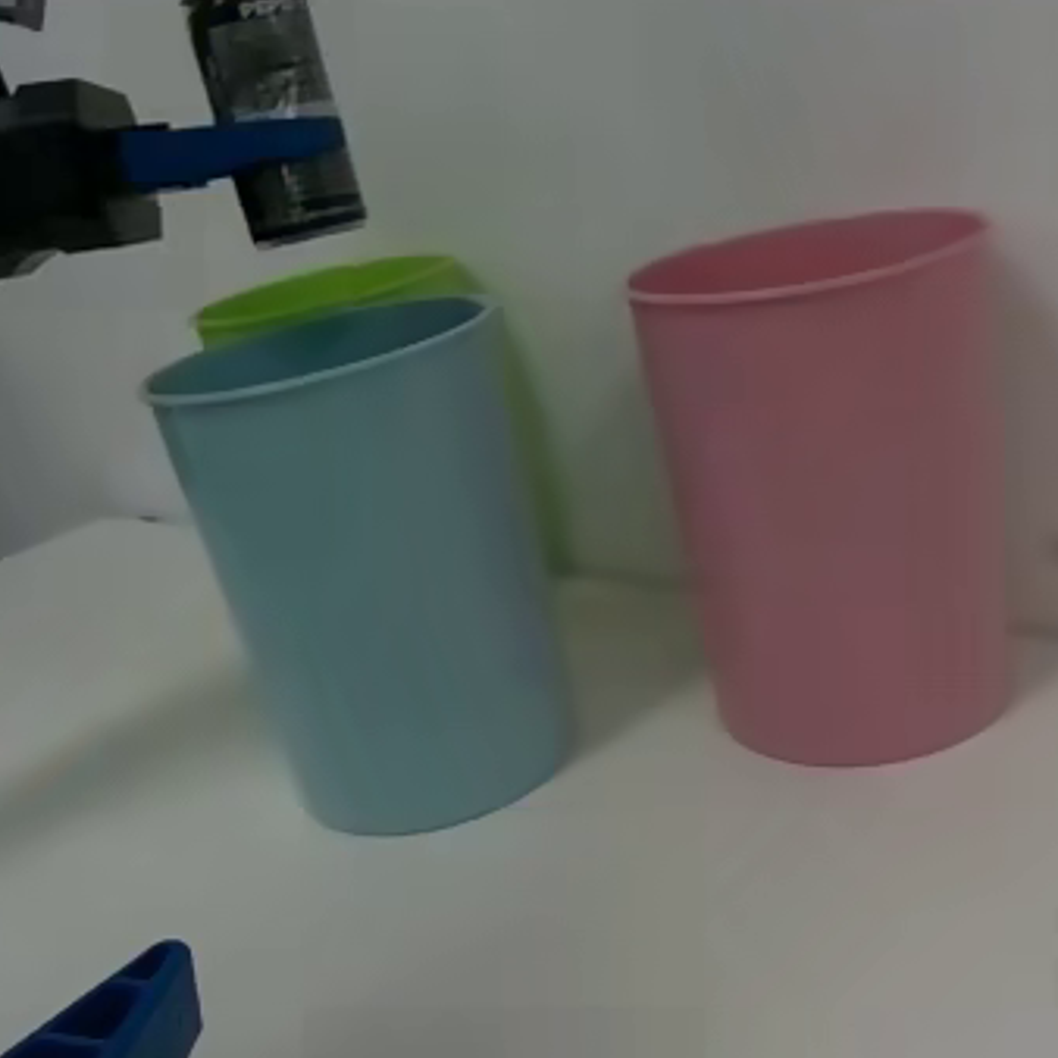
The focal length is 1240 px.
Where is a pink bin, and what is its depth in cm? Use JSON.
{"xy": [827, 442], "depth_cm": 46.6}
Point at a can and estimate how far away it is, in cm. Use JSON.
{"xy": [245, 48], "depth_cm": 46.7}
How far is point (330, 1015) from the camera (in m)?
0.475
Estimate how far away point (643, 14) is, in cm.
57.7
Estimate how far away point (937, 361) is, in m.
0.462
